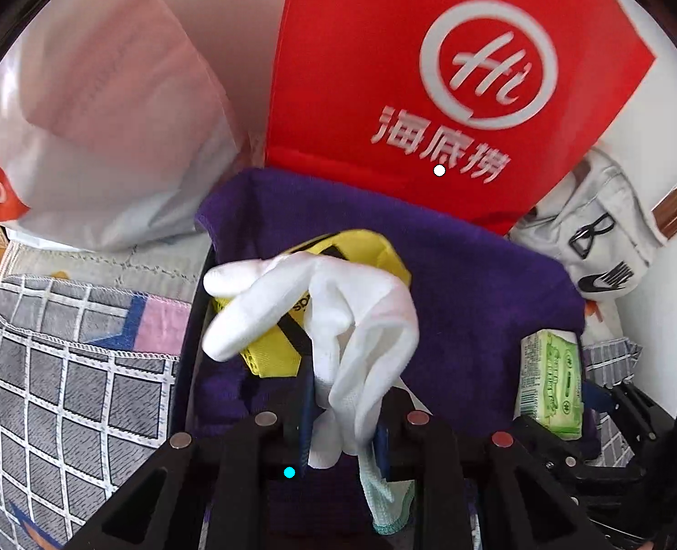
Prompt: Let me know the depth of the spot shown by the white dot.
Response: ~17.6 centimetres.

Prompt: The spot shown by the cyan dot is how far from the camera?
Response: ~6.1 centimetres.

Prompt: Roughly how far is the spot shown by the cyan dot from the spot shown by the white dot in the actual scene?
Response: ~19.0 centimetres.

